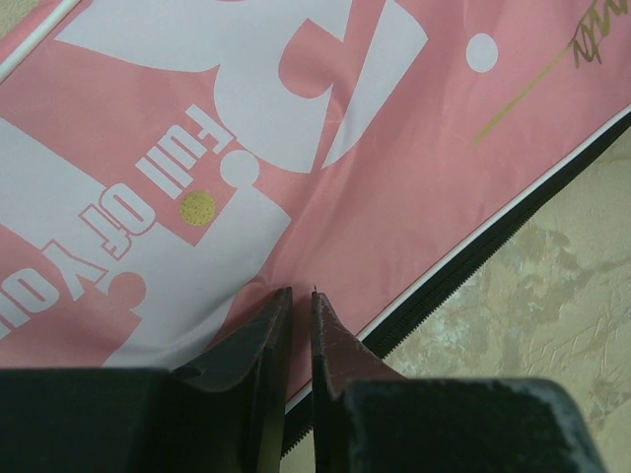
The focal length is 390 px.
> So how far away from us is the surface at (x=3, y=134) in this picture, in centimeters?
12.6 centimeters
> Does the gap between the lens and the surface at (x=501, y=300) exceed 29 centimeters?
no
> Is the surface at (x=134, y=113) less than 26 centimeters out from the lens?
yes
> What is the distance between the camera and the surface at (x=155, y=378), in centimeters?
3.6 centimeters
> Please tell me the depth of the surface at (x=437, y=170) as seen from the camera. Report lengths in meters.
0.167 meters
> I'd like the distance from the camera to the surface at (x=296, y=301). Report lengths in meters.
0.149 meters
